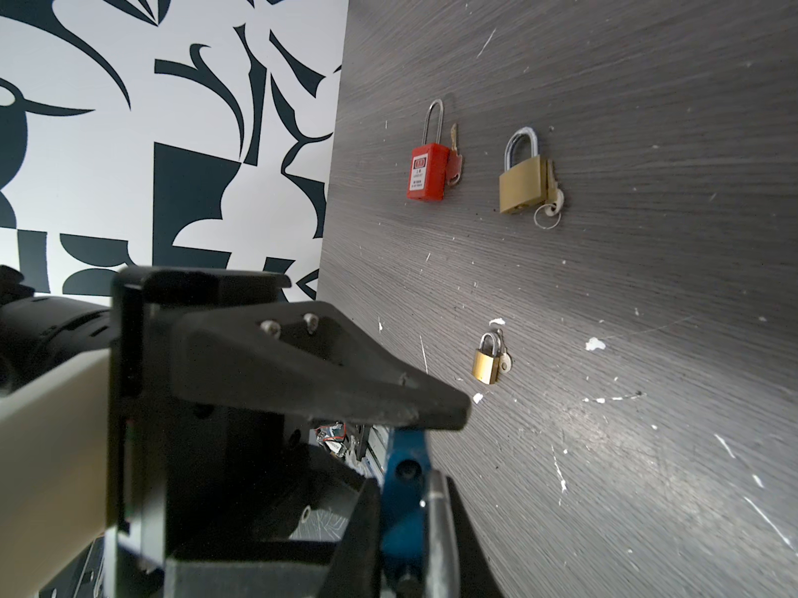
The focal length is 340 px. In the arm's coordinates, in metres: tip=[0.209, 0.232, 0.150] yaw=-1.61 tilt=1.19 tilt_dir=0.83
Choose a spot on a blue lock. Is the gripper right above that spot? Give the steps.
Blue lock: at (407, 455)
Where the gripper would land: (660, 440)
Gap right in the image ≈ 0.010 m (as if seen from straight overhead; perspective puts the point's pixel left of the landing spot)
Gap up in the image ≈ 0.011 m (as if seen from straight overhead; perspective puts the point's pixel below the landing spot)
Image right, in the arm's axes = (cos(yaw), sin(yaw)) = (cos(-1.61), sin(-1.61)) = (-0.039, -0.999)
Image up, in the arm's axes = (-sin(yaw), cos(yaw)) = (0.999, -0.039)
Move = gap right * image right + gap up * image up = 0.010 * (-0.039, -0.999) + 0.011 * (0.999, -0.039) = (0.011, -0.010) m
New position = tip + move = (0.209, 0.232) + (0.011, -0.010) = (0.220, 0.222) m
Length of the move = sqrt(0.011^2 + (-0.010)^2) = 0.015 m
Lined up (within 0.02 m)? 0.015 < 0.02, so yes
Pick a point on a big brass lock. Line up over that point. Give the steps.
Big brass lock: at (520, 181)
Where the gripper would land: (660, 440)
Gap right in the image ≈ -0.059 m
Gap up in the image ≈ 0.148 m
Image right, in the arm's axes = (cos(yaw), sin(yaw)) = (cos(-1.61), sin(-1.61)) = (-0.039, -0.999)
Image up, in the arm's axes = (-sin(yaw), cos(yaw)) = (0.999, -0.039)
Move = gap right * image right + gap up * image up = -0.059 * (-0.039, -0.999) + 0.148 * (0.999, -0.039) = (0.150, 0.053) m
New position = tip + move = (0.209, 0.232) + (0.150, 0.053) = (0.359, 0.285) m
Length of the move = sqrt(0.150^2 + 0.053^2) = 0.159 m
Lined up before the move (within 0.02 m)? 0.159 >= 0.02, so no
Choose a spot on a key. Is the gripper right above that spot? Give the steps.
Key: at (456, 161)
Where the gripper would land: (660, 440)
Gap right in the image ≈ -0.135 m
Gap up in the image ≈ 0.204 m
Image right, in the arm's axes = (cos(yaw), sin(yaw)) = (cos(-1.61), sin(-1.61)) = (-0.039, -0.999)
Image up, in the arm's axes = (-sin(yaw), cos(yaw)) = (0.999, -0.039)
Move = gap right * image right + gap up * image up = -0.135 * (-0.039, -0.999) + 0.204 * (0.999, -0.039) = (0.209, 0.127) m
New position = tip + move = (0.209, 0.232) + (0.209, 0.127) = (0.418, 0.359) m
Length of the move = sqrt(0.209^2 + 0.127^2) = 0.245 m
Lined up (within 0.02 m)? 0.245 >= 0.02, so no
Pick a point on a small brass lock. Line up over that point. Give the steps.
Small brass lock: at (487, 360)
Where the gripper would land: (660, 440)
Gap right in the image ≈ -0.104 m
Gap up in the image ≈ 0.036 m
Image right, in the arm's axes = (cos(yaw), sin(yaw)) = (cos(-1.61), sin(-1.61)) = (-0.039, -0.999)
Image up, in the arm's axes = (-sin(yaw), cos(yaw)) = (0.999, -0.039)
Move = gap right * image right + gap up * image up = -0.104 * (-0.039, -0.999) + 0.036 * (0.999, -0.039) = (0.040, 0.102) m
New position = tip + move = (0.209, 0.232) + (0.040, 0.102) = (0.249, 0.334) m
Length of the move = sqrt(0.040^2 + 0.102^2) = 0.110 m
Lined up before the move (within 0.02 m)? 0.110 >= 0.02, so no
